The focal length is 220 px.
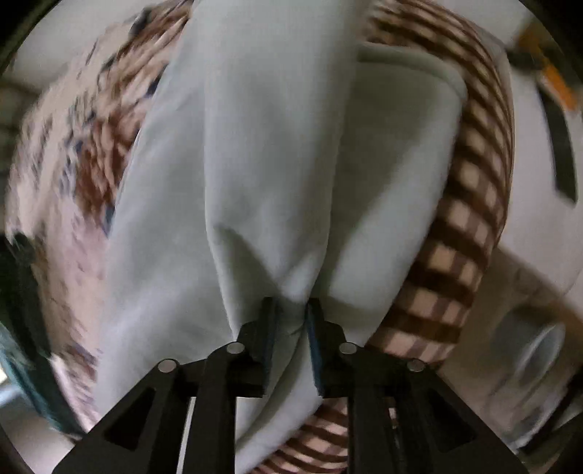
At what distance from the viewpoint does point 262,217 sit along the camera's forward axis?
9.5 centimetres

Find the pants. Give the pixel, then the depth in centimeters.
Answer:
(270, 146), 8.5 centimeters

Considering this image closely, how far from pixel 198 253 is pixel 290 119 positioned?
0.085 m

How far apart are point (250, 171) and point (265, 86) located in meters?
0.039

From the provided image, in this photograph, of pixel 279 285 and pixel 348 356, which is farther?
pixel 279 285

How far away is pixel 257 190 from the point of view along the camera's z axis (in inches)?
3.65

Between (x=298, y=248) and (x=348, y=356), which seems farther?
(x=298, y=248)

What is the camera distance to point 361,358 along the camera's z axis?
0.066 meters

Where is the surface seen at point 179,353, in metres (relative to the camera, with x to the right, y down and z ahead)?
(-0.073, 0.070, 0.123)

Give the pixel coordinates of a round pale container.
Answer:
(536, 350)

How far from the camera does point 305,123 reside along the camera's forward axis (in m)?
0.080

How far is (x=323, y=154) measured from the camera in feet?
0.278

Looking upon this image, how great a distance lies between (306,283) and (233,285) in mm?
34

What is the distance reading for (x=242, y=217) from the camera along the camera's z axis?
9.9cm

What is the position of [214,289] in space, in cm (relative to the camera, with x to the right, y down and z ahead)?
(-4.1, 2.3, 11.7)

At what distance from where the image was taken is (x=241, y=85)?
7.7cm

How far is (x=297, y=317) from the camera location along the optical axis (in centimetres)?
10.5

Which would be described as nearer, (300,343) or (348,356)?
(348,356)

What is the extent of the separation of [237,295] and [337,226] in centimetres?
5.7
